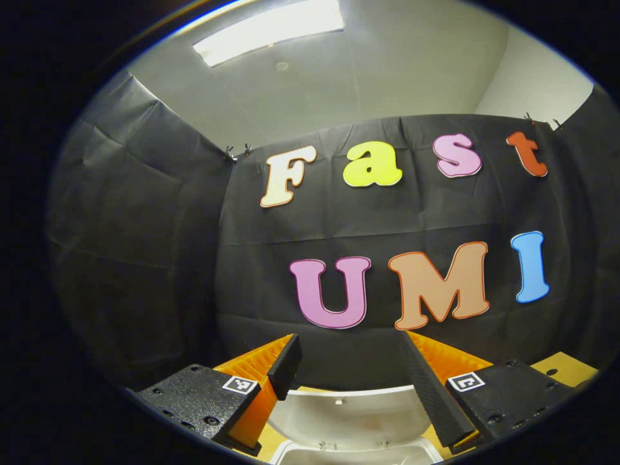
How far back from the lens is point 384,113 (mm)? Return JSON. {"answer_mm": 1626}
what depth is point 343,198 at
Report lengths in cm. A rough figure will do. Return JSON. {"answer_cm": 74}
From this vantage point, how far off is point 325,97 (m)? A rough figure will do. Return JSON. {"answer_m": 1.55}
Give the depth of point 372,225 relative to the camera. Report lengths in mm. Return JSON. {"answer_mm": 668}
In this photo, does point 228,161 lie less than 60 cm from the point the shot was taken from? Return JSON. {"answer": false}
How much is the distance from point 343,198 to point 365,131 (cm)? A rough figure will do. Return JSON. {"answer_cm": 40}
